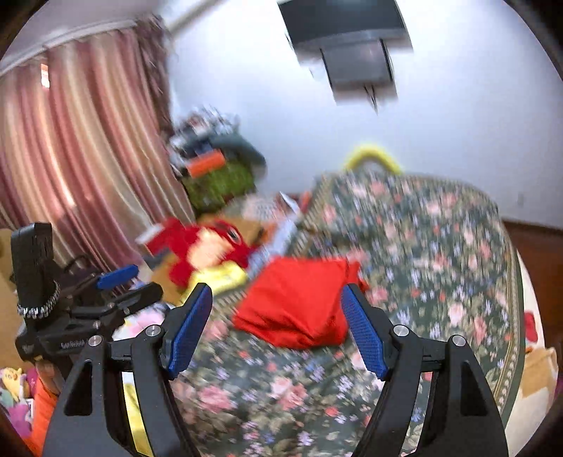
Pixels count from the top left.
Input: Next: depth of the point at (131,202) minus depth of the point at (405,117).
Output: The point at (131,202) is 363 millimeters farther back.
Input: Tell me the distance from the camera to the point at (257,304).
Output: Estimated at 428 millimeters.
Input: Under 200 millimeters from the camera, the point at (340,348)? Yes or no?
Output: No.
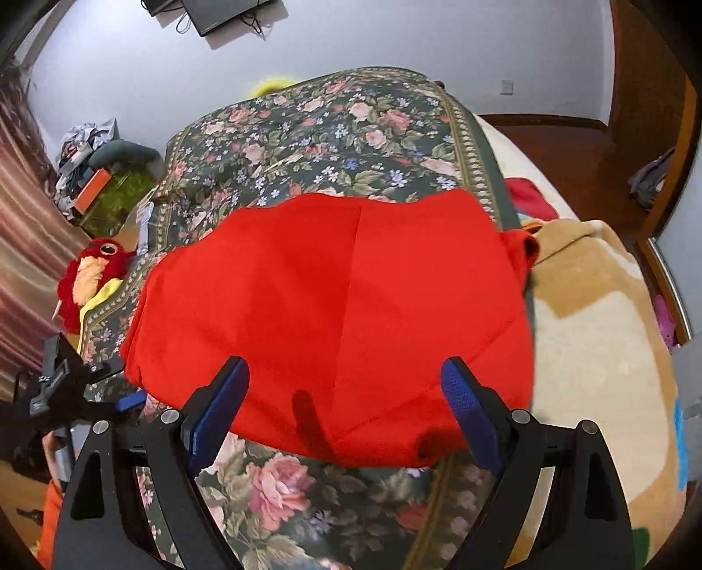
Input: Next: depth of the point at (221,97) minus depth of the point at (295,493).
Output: The point at (221,97) is 900 millimeters farther back.
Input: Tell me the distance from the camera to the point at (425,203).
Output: Estimated at 258 millimeters.
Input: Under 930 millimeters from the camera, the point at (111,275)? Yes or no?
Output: Yes.
